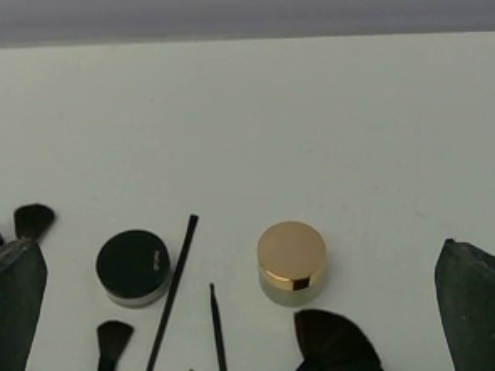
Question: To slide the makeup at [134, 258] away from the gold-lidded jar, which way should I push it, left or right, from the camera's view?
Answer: Left.

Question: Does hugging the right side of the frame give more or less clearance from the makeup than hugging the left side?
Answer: More.

